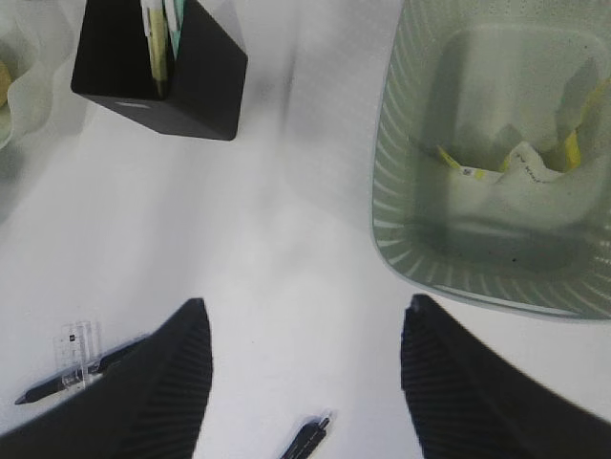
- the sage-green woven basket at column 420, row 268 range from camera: 28.4 cm
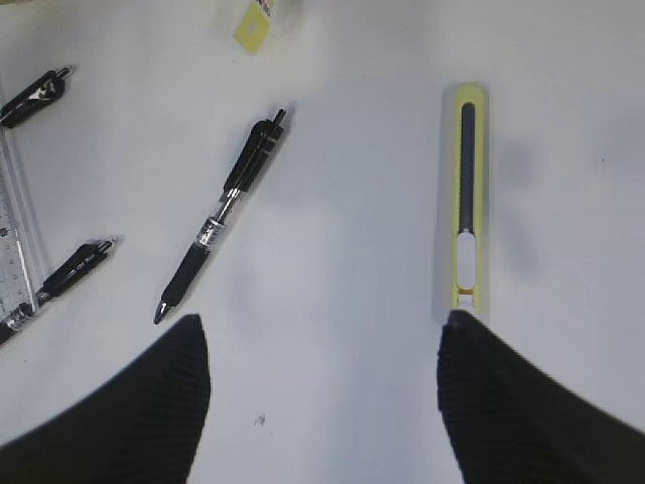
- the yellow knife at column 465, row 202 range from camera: 24.9 cm
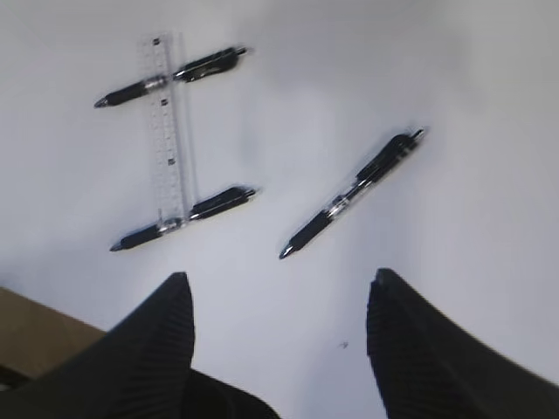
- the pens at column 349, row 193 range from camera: 32.4 cm
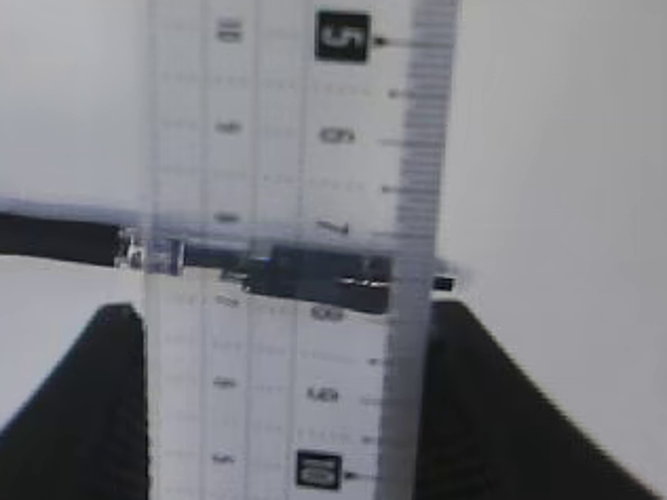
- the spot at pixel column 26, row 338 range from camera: 29.8 cm
